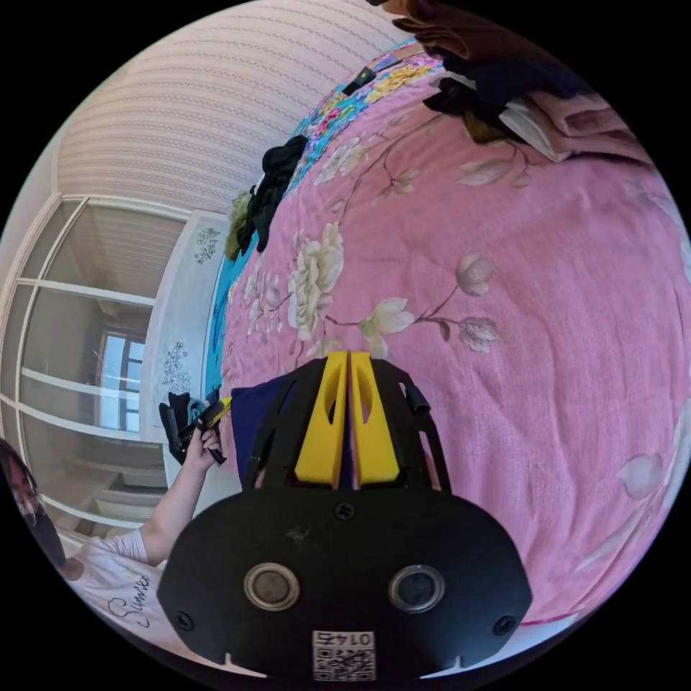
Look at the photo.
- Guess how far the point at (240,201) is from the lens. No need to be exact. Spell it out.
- Thirty-four inches.
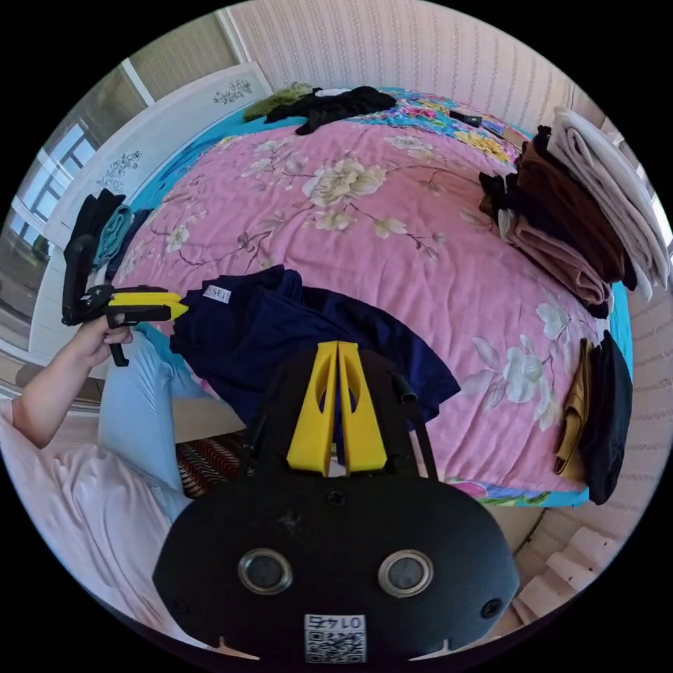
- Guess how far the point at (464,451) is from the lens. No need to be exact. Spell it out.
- Seven inches.
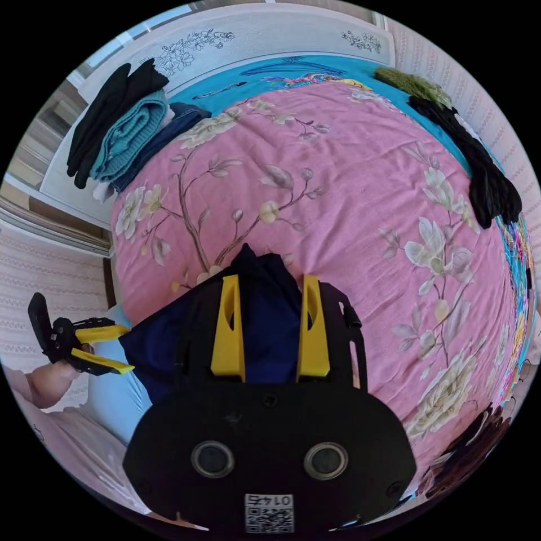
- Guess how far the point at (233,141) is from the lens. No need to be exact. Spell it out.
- Eight inches.
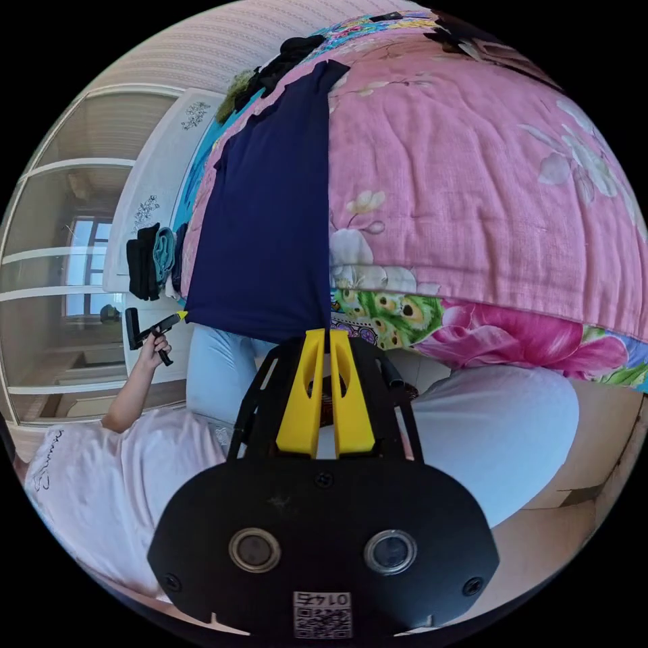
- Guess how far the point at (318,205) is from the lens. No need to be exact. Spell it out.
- Seven inches.
